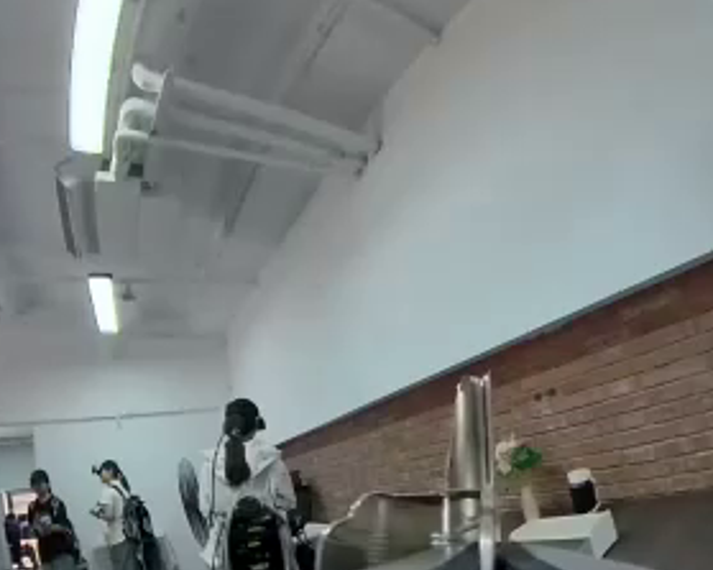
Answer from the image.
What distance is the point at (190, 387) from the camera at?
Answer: 519.3 centimeters
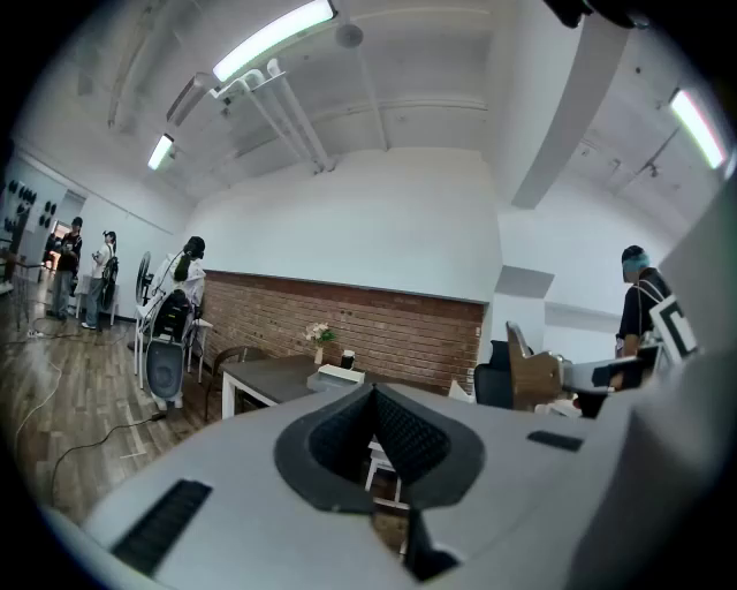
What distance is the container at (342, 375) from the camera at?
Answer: 92.1 centimeters
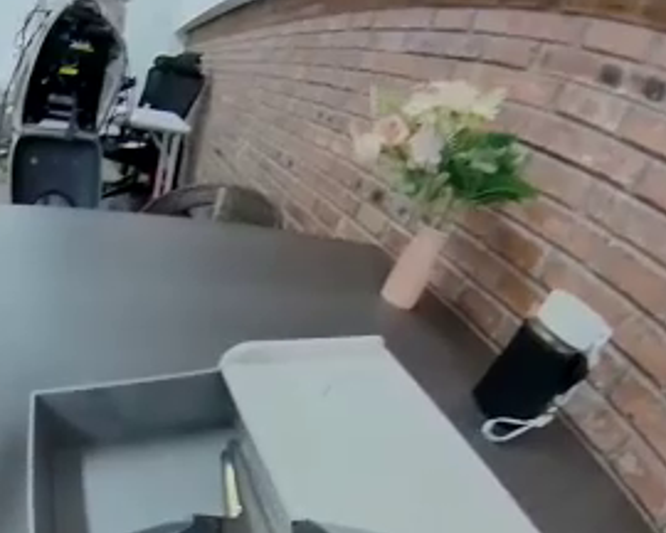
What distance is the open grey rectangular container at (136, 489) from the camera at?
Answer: 18.1 centimeters
